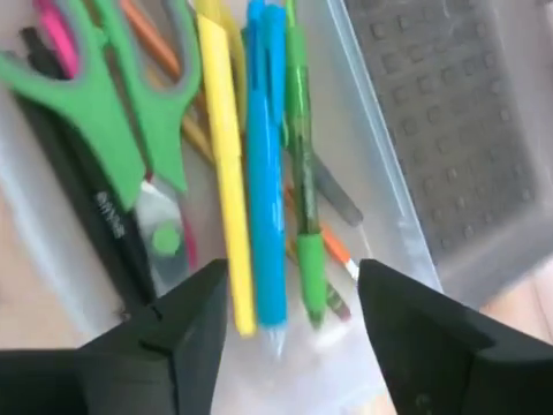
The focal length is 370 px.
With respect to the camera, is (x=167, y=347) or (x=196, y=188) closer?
(x=167, y=347)

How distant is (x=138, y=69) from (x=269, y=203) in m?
0.069

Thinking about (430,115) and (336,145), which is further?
(430,115)

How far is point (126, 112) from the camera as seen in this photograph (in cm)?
13.2

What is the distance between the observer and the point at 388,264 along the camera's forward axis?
0.585 feet

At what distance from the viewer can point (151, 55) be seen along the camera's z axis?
14.7 centimetres

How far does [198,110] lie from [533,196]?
0.686ft

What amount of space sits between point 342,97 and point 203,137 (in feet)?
0.199

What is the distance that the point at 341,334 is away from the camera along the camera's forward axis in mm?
191

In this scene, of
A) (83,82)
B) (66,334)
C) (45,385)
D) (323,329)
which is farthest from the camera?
(323,329)

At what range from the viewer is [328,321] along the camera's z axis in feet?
0.610

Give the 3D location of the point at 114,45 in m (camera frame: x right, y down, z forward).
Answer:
(-0.057, -0.056, 0.128)

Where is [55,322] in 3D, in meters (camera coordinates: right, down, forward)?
(-0.088, 0.046, 0.144)

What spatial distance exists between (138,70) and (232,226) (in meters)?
0.067

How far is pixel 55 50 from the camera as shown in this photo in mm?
138

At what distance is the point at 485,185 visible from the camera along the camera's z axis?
0.222 meters

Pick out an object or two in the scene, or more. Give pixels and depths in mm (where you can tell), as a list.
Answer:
- blue pen (264, 161): 150 mm
- green pen (301, 173): 158 mm
- yellow marker (224, 173): 147 mm
- clear supply box (395, 249)

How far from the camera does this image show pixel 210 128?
150 mm
